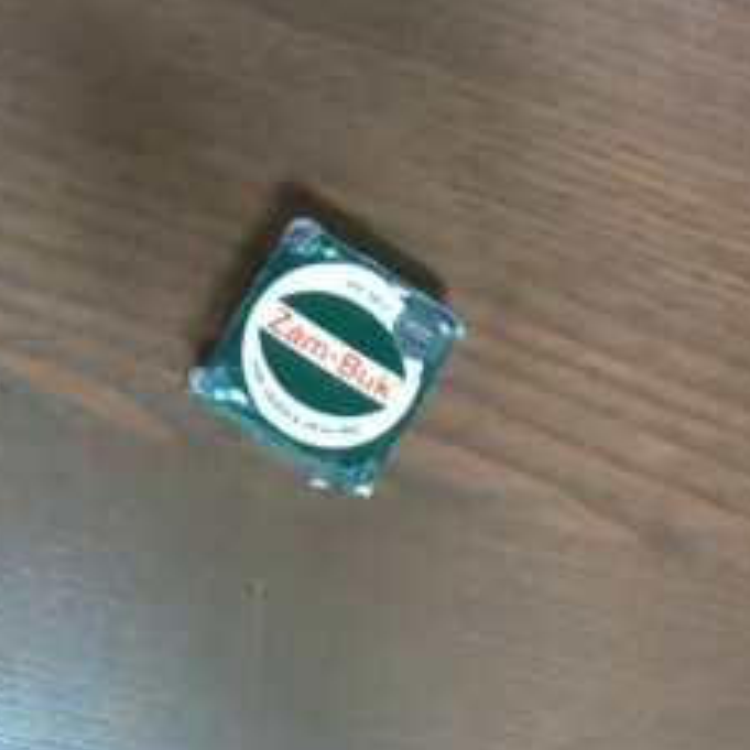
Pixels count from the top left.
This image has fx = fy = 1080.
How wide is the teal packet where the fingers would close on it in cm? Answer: 6.0
